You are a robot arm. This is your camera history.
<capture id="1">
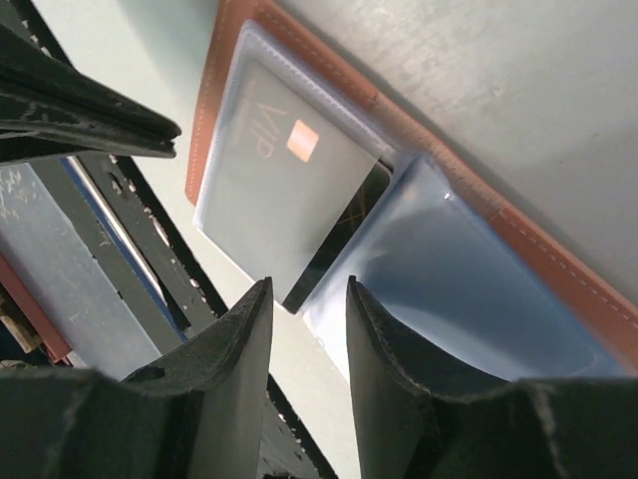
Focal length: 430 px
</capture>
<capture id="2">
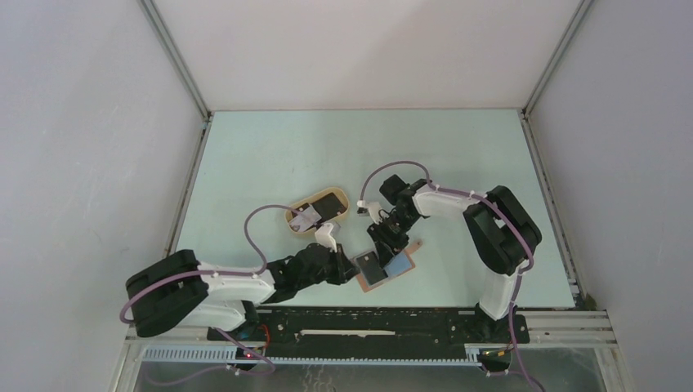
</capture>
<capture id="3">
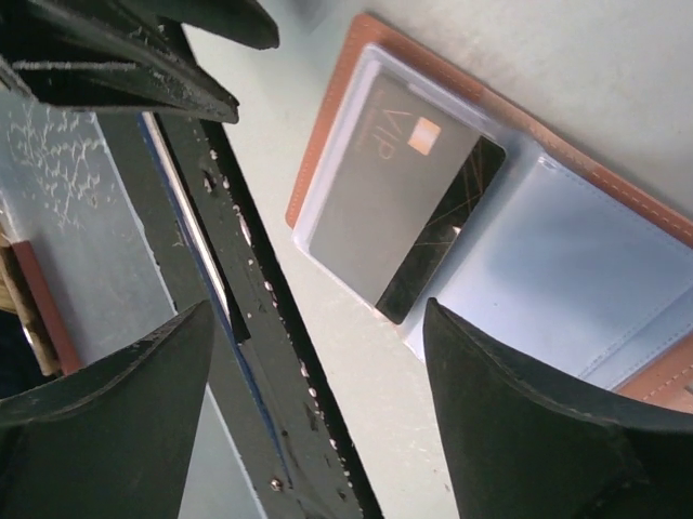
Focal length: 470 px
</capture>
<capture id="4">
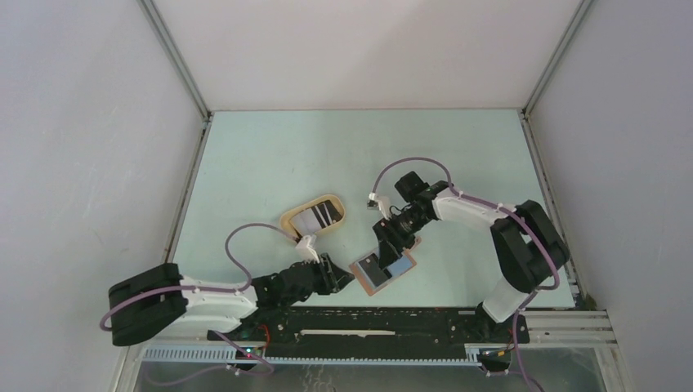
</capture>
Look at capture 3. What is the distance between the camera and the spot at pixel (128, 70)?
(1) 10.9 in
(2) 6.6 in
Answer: (2)
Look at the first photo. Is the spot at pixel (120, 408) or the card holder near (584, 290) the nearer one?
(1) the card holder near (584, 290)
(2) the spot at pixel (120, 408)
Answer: (2)
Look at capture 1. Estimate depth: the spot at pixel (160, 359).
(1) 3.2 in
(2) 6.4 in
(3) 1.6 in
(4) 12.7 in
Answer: (1)
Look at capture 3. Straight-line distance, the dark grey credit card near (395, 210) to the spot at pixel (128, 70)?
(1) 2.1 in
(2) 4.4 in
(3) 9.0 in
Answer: (2)
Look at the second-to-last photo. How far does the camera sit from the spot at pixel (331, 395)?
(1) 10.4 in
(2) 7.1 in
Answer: (1)
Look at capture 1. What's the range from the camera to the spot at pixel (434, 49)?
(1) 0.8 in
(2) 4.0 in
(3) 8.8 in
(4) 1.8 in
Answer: (2)
